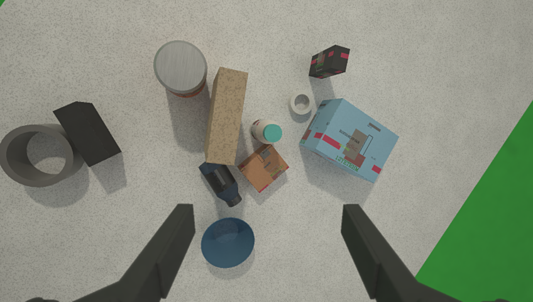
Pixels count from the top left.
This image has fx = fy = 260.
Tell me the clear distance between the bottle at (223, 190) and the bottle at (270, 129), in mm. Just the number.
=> 71
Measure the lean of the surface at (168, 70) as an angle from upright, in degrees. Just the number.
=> 90
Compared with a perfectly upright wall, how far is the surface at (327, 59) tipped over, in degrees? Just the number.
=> 0
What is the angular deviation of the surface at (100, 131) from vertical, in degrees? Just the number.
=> 0
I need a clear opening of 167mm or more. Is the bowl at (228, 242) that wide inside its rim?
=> nope
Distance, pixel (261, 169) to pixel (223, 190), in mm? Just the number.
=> 81
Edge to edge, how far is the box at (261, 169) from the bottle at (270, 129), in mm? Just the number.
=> 6
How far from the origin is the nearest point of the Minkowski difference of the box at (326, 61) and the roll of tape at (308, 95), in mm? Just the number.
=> 34
